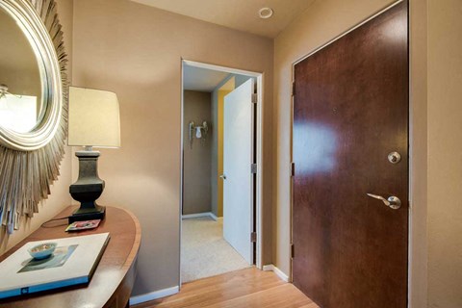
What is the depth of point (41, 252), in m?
0.660
